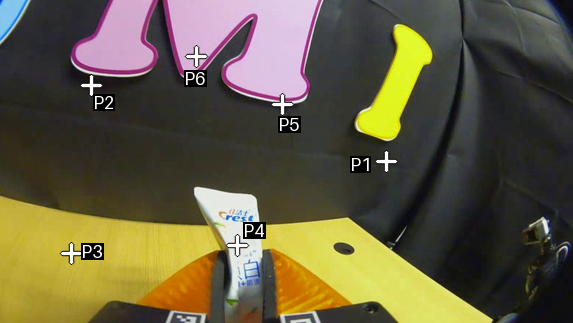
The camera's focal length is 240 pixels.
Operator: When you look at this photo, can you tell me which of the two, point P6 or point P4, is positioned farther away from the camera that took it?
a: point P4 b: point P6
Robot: b: point P6
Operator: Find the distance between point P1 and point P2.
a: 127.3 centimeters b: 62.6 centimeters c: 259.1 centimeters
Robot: b: 62.6 centimeters
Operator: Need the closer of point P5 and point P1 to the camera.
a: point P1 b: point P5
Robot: b: point P5
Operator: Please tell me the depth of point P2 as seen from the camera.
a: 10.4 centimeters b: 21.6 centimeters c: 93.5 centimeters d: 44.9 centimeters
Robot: b: 21.6 centimeters
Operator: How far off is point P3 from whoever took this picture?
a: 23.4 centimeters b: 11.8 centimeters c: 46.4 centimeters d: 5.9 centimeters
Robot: a: 23.4 centimeters
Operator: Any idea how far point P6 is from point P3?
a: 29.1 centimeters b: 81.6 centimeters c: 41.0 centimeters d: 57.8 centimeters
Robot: c: 41.0 centimeters
